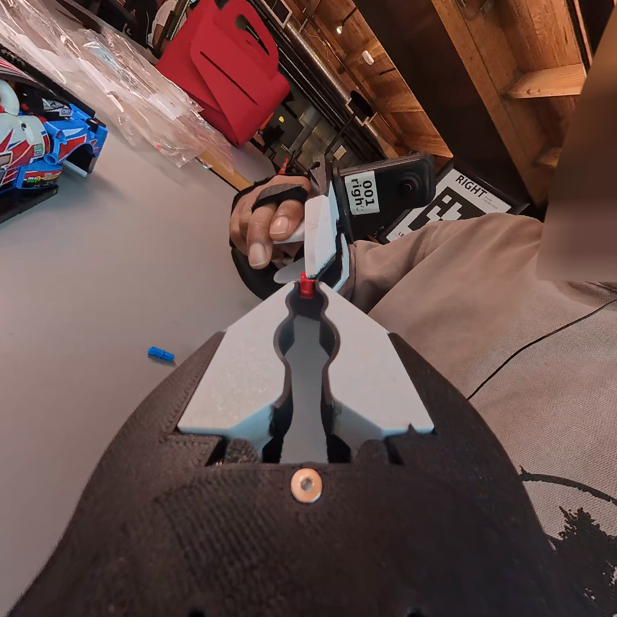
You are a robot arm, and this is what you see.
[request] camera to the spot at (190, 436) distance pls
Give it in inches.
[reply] 2.5 in
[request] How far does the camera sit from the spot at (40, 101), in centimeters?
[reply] 18.0 cm
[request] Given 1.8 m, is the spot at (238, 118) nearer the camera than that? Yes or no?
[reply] yes
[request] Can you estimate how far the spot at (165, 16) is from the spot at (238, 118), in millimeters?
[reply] 2249 mm
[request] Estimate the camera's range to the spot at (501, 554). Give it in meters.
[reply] 0.042 m
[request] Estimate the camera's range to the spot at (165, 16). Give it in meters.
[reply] 2.028 m
